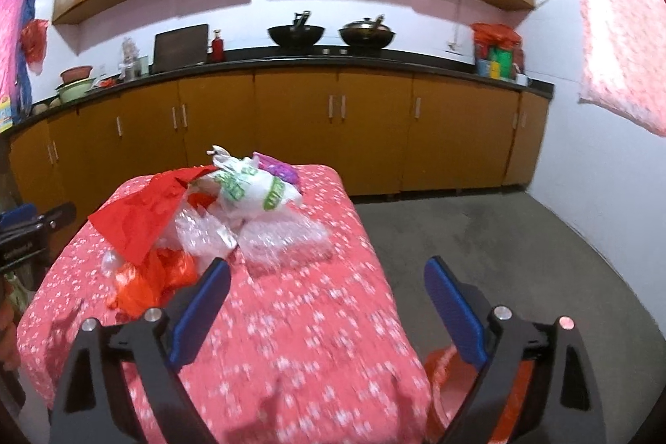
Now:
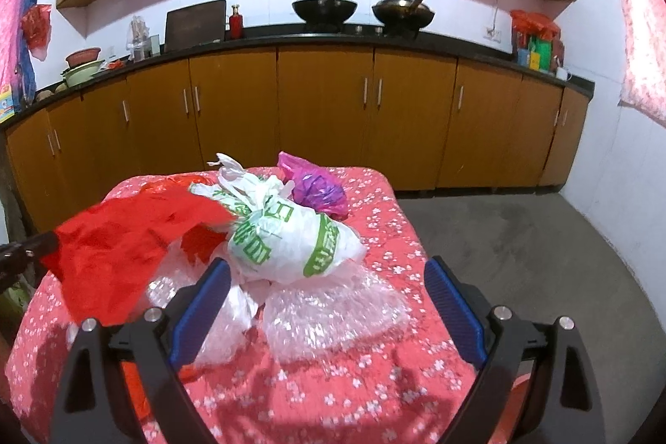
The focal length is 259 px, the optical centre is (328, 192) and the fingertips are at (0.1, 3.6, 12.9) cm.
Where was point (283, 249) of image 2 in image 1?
[251, 190]
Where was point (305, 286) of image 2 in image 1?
[265, 218]
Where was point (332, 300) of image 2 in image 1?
[281, 227]
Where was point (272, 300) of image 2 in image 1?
[245, 228]
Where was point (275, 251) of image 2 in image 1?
[247, 191]
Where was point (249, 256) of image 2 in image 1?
[232, 196]
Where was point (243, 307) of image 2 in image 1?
[226, 237]
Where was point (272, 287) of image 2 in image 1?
[246, 221]
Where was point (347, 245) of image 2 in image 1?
[289, 193]
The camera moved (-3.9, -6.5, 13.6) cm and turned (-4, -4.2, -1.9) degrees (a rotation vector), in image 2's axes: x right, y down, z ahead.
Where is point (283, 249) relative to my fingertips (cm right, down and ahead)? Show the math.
Match in image 1: (251, 190)
Lens distortion: small
Without the rotation = (251, 190) rotated by (4, 4.2, 1.9) degrees = (271, 170)
Parallax in y = 170 - 249 = -79 px
Pixels from centre = 170 - 192 = -22 px
Depth = (focal length * move down - pixels from centre * move ahead) / parallax = (259 * (-6.5) - (-22) * 13.6) / (-79) = (-1683.5 - (-299.2)) / (-79) = -1384.3 / (-79) = 17.5 cm
Right of the camera ≈ -3.2 cm
Down from the camera ≈ 3.9 cm
From the fingertips = (right, down, depth) - fingertips = (-3.2, 3.9, 17.5) - (0.1, 3.6, 12.9) = (-3.3, 0.3, 4.6) cm
Would the fingertips close on that exact spot? no
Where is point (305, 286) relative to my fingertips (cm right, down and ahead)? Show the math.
Match in image 1: (265, 218)
Lens distortion: small
Without the rotation = (265, 218) rotated by (4, 4.2, 1.9) degrees = (285, 198)
Parallax in y = 198 - 286 = -88 px
Pixels from centre = 198 - 192 = 6 px
Depth = (focal length * move down - pixels from centre * move ahead) / parallax = (259 * (-6.5) - 6 * 13.6) / (-88) = (-1683.5 - 81.6) / (-88) = -1765.1 / (-88) = 20.1 cm
Right of the camera ≈ -1.9 cm
Down from the camera ≈ 7.6 cm
From the fingertips = (right, down, depth) - fingertips = (-1.9, 7.6, 20.1) - (0.1, 3.6, 12.9) = (-2.0, 4.0, 7.2) cm
Would the fingertips close on that exact spot? no
